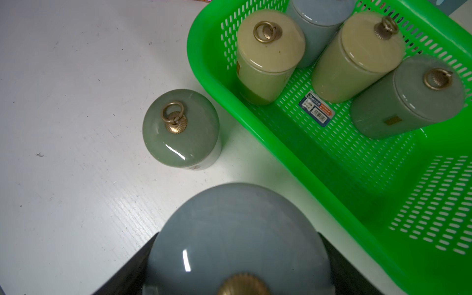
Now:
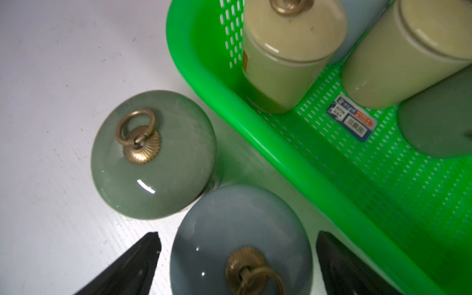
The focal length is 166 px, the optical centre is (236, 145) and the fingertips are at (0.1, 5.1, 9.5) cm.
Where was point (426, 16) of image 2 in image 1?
[355, 44]
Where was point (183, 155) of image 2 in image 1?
[200, 129]
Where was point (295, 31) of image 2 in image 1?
[269, 53]
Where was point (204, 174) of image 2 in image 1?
[212, 141]
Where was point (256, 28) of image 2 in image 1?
[244, 49]
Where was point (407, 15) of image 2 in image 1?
[343, 41]
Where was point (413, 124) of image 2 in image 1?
[358, 115]
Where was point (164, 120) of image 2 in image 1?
[188, 108]
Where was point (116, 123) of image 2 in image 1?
[159, 109]
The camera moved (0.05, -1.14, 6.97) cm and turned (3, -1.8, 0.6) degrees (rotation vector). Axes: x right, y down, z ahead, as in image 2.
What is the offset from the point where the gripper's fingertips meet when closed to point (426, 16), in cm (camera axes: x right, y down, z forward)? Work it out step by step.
Same point in image 1: (355, 44)
Lens distortion: small
With the camera's turn undone = (355, 44) rotated by (-3, 1.8, -0.6) degrees = (358, 52)
Disparity in x = 358 - 426 = -68 px
Pixels from centre = 358 - 236 = 122 px
Depth = (focal length * move right - pixels from centre * move ahead) / disparity = (166 * 0.05 - 122 * 6.97) / (-68) = (8.3 - 850.34) / (-68) = -842.04 / (-68) = 12.4 cm
Right of the camera: about 14.3 cm
Down from the camera: about -9.1 cm
Offset = (right, down, depth) - fingertips = (14.3, -9.1, 12.4) - (0.1, 5.1, 9.5) = (14.2, -14.2, 2.9) cm
Between the fingers? no
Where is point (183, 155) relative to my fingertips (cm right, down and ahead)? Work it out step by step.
Same point in image 1: (200, 129)
Lens distortion: small
With the camera's turn undone = (200, 129) rotated by (-3, 1.8, -0.6) degrees = (205, 138)
Disparity in x = 205 - 183 = 22 px
Pixels from centre = 205 - 236 = -31 px
Depth = (focal length * move right - pixels from centre * move ahead) / disparity = (166 * 0.05 - (-31) * 6.97) / 22 = (8.3 - (-216.07)) / 22 = 224.37 / 22 = 10.2 cm
Right of the camera = (x - centre x) * depth / focal length = (183 - 236) * 10.2 / 166 = -3.3 cm
Down from the camera = (y - centre y) * depth / focal length = (155 - 145) * 10.2 / 166 = 0.6 cm
Offset = (right, down, depth) - fingertips = (-3.3, 0.6, 10.2) - (0.1, 5.1, 9.5) = (-3.4, -4.5, 0.7) cm
Between the fingers? no
